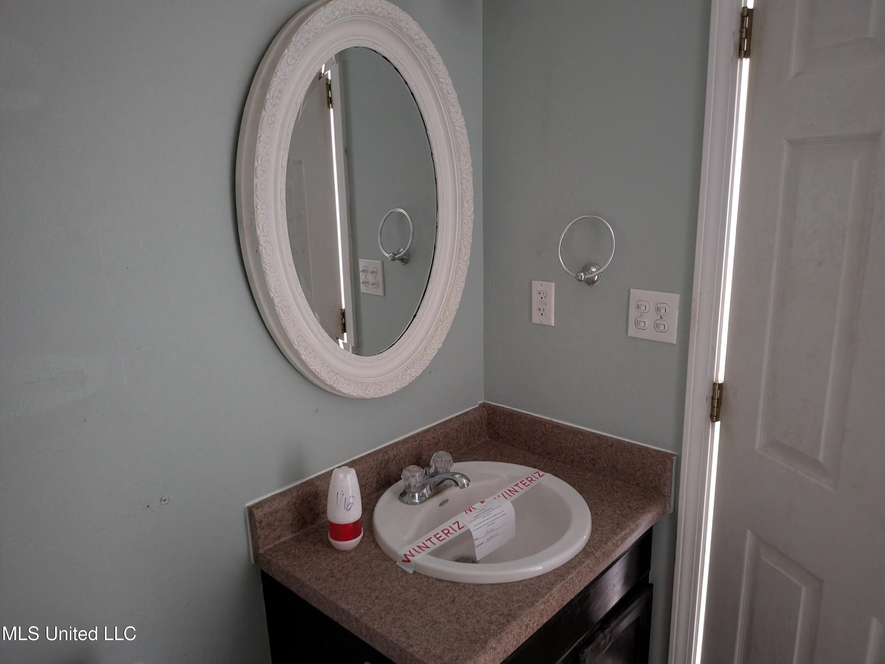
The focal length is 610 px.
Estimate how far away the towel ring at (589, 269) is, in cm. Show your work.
Endpoints: (589, 214), (589, 285)
Actual size: about 16.8 cm
Apparent size = 285 - 214 = 71 px
Distance from the camera = focal length * actual size / apparent size = 610 * 16.8 / 71 = 144.3 cm
